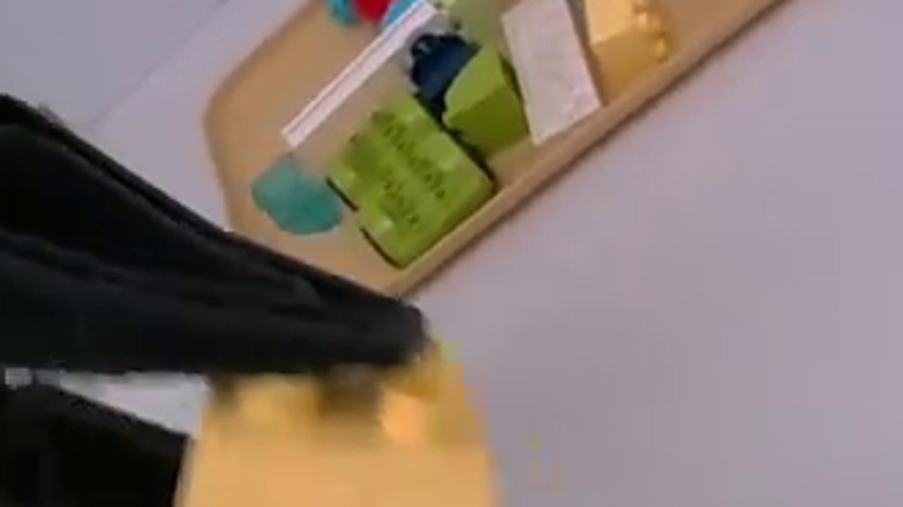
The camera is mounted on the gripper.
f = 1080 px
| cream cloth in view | 0 |
